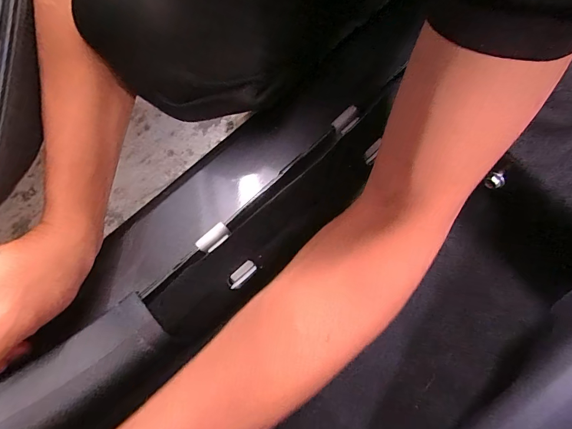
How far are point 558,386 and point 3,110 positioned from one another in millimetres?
437

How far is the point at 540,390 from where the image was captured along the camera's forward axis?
0.233 meters

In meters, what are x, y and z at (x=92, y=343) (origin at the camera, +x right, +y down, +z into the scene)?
(-0.135, 0.091, 0.251)

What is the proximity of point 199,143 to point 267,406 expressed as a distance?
0.596m

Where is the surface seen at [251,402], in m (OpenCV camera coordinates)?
(-0.017, 0.097, 0.176)

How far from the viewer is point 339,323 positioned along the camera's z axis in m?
0.180

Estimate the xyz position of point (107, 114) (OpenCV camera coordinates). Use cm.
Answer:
(-14.7, -8.4, 29.5)

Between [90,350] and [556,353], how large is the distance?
0.343 metres

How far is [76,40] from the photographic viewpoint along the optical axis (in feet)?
0.911

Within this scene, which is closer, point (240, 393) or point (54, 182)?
point (240, 393)

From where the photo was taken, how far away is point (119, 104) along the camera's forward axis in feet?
0.998

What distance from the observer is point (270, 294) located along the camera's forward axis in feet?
0.687

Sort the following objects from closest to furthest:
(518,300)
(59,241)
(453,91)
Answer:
(453,91) < (59,241) < (518,300)

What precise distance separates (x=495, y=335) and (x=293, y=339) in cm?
22.3

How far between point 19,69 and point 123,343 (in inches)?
8.40

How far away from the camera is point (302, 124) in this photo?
33.8cm

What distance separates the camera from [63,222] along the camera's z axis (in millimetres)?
266

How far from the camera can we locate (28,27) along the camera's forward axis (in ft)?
0.900

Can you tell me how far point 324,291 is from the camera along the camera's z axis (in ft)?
0.612

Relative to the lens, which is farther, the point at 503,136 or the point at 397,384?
the point at 397,384

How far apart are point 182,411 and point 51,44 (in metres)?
0.282

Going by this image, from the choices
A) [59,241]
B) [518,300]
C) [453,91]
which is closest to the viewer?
[453,91]

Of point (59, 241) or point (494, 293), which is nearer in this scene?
point (59, 241)
